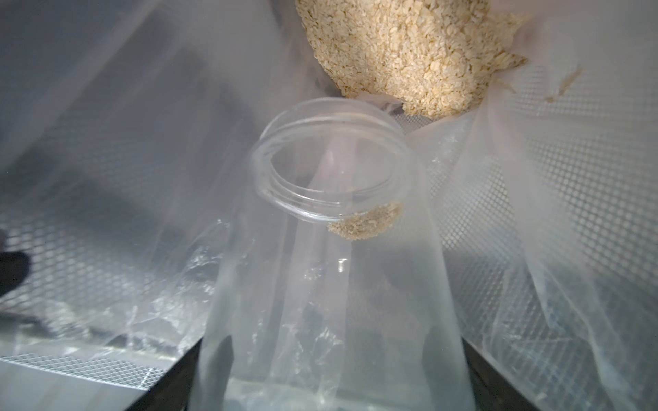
What's the range from the camera to the surface at (x=483, y=24)?
155 mm
What's the range from the camera to the surface at (x=160, y=391)?
66 mm
What's the range from the camera to the surface at (x=425, y=34)?
169 mm
What's the range from the camera to the surface at (x=479, y=18)?
153 mm
